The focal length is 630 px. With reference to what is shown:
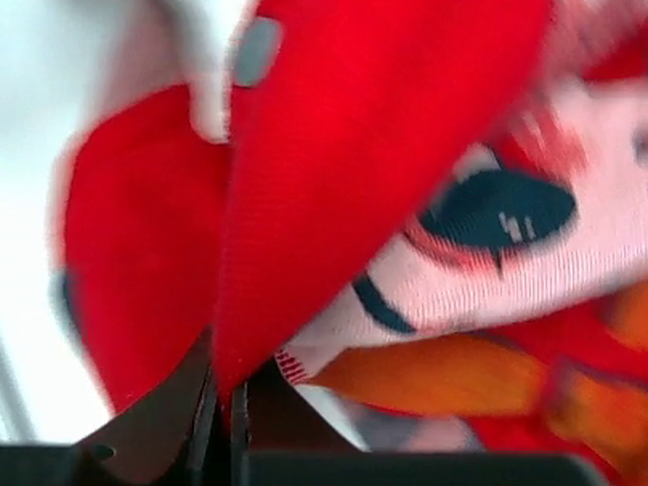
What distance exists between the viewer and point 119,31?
34.8 centimetres

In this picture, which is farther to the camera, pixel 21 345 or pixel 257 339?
pixel 21 345

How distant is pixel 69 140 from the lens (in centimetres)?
34.5

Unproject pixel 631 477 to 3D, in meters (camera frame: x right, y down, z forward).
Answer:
(0.107, 0.082, 0.227)

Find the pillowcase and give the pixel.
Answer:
(390, 114)

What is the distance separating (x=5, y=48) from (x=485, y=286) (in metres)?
0.32

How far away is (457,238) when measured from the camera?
18.3cm

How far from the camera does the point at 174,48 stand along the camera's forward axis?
0.34 meters

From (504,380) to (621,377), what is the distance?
3.9cm

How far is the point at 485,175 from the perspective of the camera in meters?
0.19

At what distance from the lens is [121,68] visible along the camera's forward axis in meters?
0.34

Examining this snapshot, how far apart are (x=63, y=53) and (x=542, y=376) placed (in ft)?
0.99

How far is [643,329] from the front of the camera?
8.86 inches

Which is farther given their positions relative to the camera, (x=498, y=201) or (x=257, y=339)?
(x=498, y=201)

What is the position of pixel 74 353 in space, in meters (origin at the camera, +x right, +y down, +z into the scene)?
(-0.136, 0.060, 0.329)

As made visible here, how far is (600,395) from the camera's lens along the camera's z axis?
23.0cm

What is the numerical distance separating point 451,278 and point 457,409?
0.258 feet

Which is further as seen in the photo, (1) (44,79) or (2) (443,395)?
(1) (44,79)
